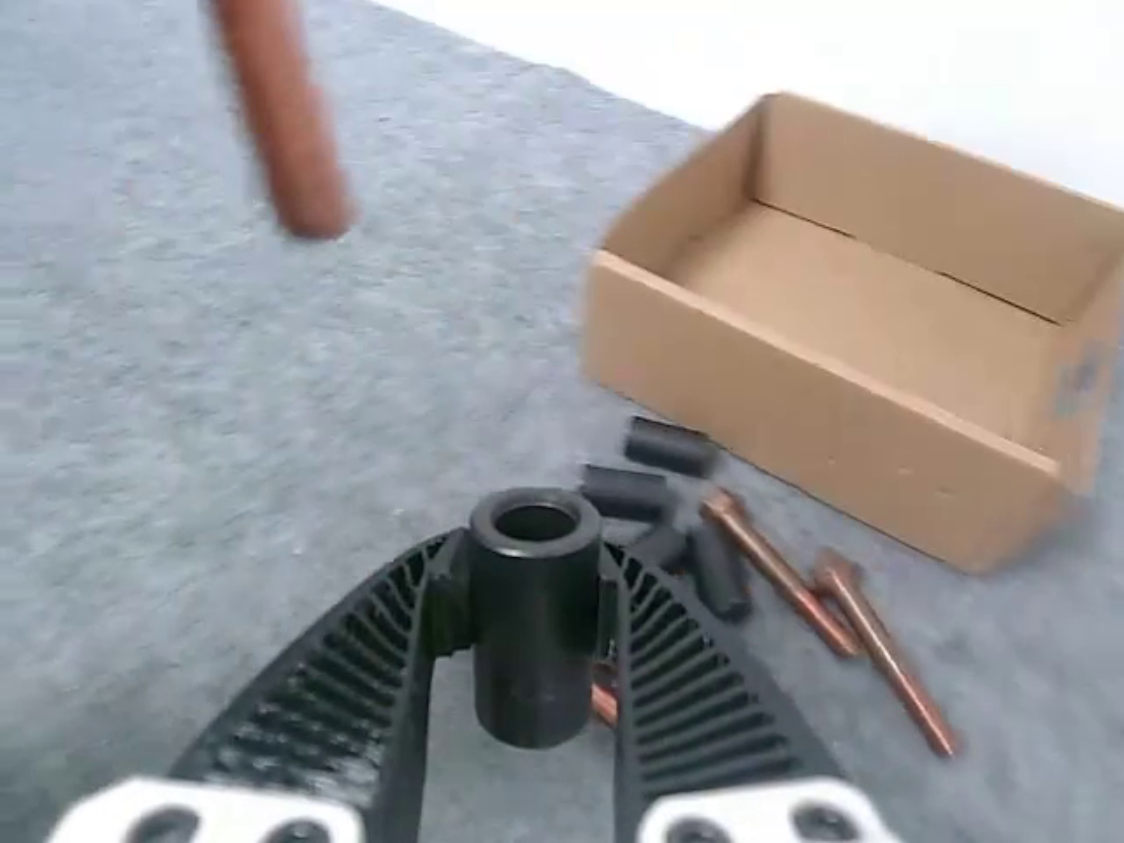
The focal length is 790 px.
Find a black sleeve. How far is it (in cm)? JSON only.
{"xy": [534, 648], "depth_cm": 12.3}
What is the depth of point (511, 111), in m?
0.51
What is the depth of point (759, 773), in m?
0.08
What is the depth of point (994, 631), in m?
0.30
